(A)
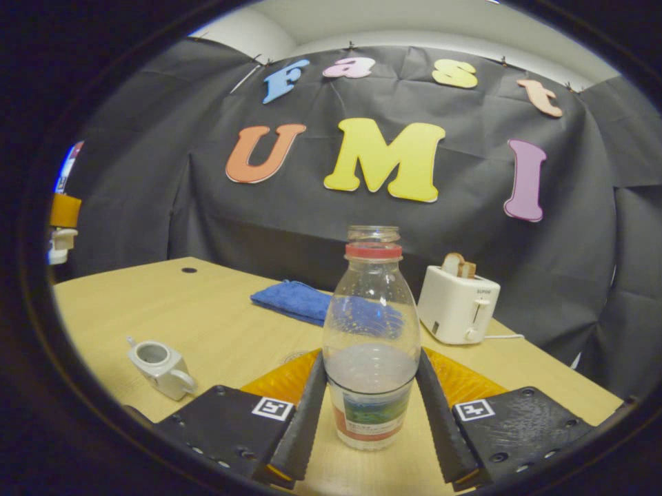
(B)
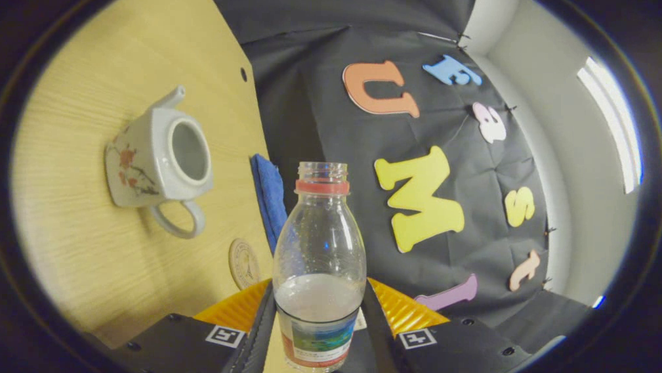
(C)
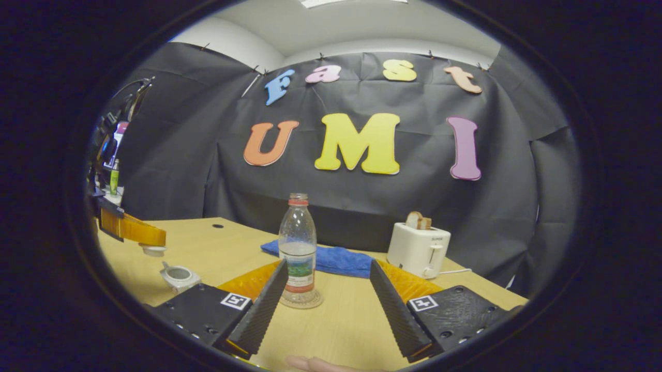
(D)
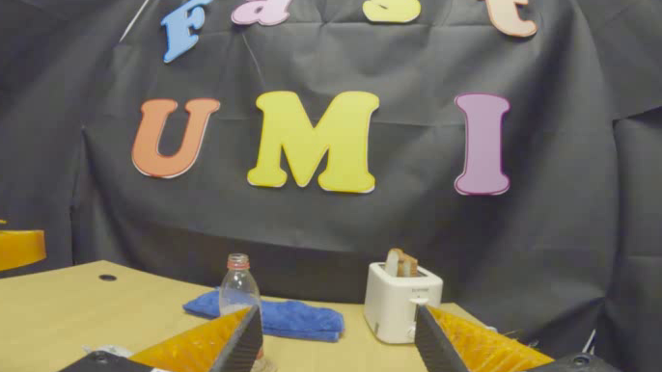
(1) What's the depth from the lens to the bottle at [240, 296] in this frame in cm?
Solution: 40.1cm.
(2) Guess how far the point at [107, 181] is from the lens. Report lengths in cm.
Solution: 99.6cm.
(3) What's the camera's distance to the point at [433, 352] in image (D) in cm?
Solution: 10.9cm.
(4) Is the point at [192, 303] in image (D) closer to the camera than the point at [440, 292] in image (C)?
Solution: No.
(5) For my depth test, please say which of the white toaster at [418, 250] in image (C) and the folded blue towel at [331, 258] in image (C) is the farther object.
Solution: The folded blue towel.
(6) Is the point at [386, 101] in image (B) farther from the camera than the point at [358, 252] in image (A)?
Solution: Yes.
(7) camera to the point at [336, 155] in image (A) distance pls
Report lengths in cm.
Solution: 70.4cm.
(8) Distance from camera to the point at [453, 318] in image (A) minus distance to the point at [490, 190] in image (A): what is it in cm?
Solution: -13.2cm.
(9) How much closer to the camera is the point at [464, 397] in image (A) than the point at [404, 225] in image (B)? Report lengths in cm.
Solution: 63.7cm.
